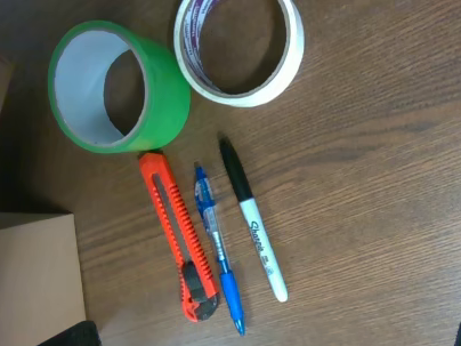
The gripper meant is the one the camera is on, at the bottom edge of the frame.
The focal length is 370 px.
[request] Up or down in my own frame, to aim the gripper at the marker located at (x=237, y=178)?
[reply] Move the gripper down.
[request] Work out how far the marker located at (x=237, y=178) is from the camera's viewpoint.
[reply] 0.289 m from the camera.
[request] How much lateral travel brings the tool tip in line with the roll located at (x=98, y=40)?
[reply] Close to 0.136 m to the left.
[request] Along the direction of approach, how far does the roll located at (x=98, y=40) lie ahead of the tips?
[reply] The roll located at (x=98, y=40): 0.222 m.
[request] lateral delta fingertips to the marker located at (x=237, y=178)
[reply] Around 0.036 m to the left.
